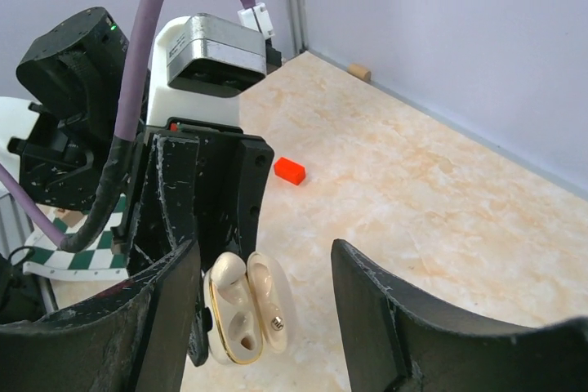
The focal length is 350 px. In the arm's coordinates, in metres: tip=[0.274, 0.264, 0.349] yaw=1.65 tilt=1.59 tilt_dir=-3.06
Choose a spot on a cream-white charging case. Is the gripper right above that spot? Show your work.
Cream-white charging case: pixel (250, 304)
Where the gripper would land: (277, 293)
Offset right in the picture ≈ -0.015 m
Offset up in the picture ≈ -0.002 m
Picture right, in the arm's axes = (cos(yaw), sin(yaw)) = (cos(1.65), sin(1.65)) = (-0.079, 0.997)
Picture up, in the arm's axes = (-sin(yaw), cos(yaw)) = (-0.997, -0.079)
Move = offset right × picture right + offset up × picture up = -0.015 × (-0.079, 0.997) + (-0.002) × (-0.997, -0.079) = (0.003, -0.015) m
Goal = tip + move = (0.274, 0.264) + (0.003, -0.015) = (0.277, 0.249) m
Distance to move = √(0.003² + (-0.015)²) = 0.015 m
Lined up (within 0.02 m)? 0.015 < 0.02, so yes
